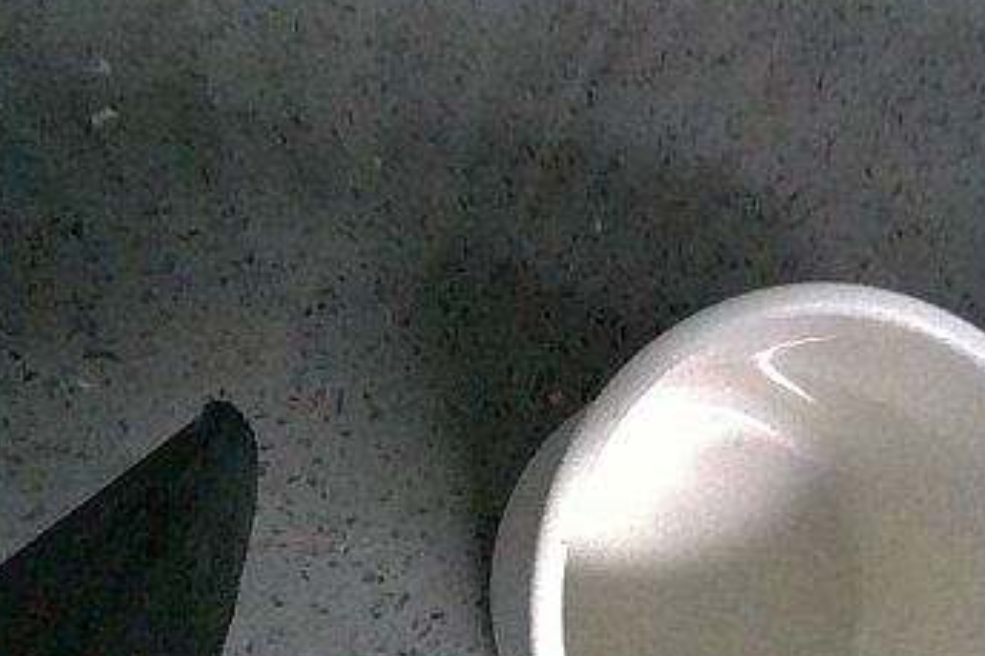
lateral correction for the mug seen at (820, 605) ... Right
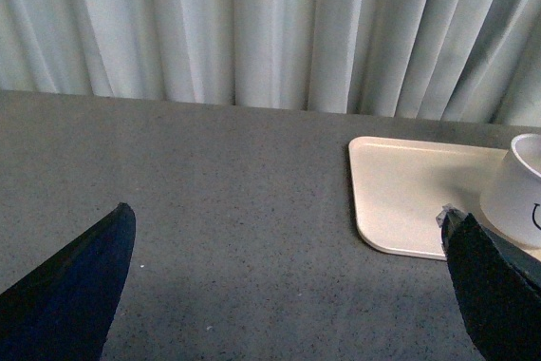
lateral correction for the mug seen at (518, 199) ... Right
